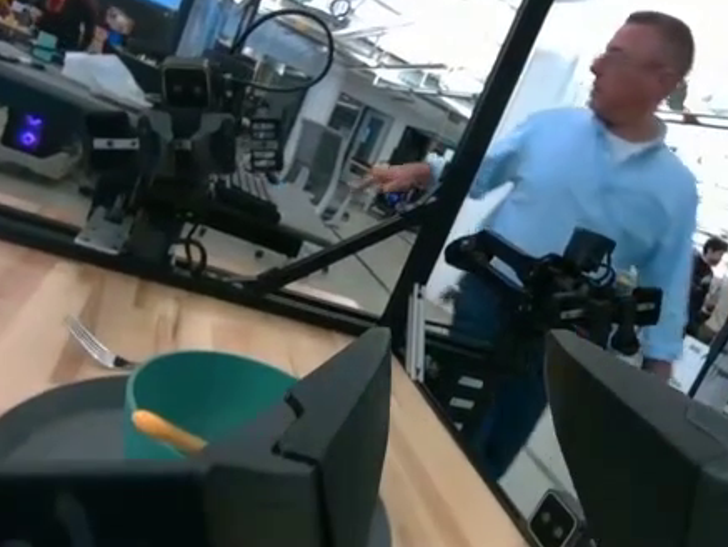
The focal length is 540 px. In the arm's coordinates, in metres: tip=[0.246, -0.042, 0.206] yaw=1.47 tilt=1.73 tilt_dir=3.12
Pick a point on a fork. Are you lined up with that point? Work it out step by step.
Fork: at (110, 361)
Where the gripper would land, going straight down: below the picture
Gap right in the picture ≈ -0.166 m
Gap up in the picture ≈ 0.256 m
Picture right, in the arm's axes = (cos(yaw), sin(yaw)) = (cos(1.47), sin(1.47)) = (0.101, 0.995)
Picture up, in the arm's axes = (-sin(yaw), cos(yaw)) = (-0.995, 0.101)
Move = gap right × picture right + gap up × picture up = -0.166 × (0.101, 0.995) + 0.256 × (-0.995, 0.101) = (-0.271, -0.139) m
New position = tip + move = (0.246, -0.042) + (-0.271, -0.139) = (-0.025, -0.181) m
Distance to move = √((-0.271)² + (-0.139)²) = 0.305 m
Lined up (within 0.02 m)? 0.305 ≥ 0.02, so no
